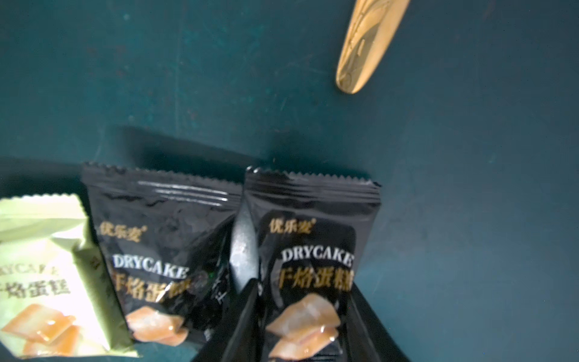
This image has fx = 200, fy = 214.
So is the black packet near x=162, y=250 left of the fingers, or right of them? Left.
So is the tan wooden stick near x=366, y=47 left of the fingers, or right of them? Right.
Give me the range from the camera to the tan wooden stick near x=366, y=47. 7.4 centimeters.
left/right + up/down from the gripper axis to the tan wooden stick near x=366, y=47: Right: 2.7 centimeters, then up: 9.5 centimeters.
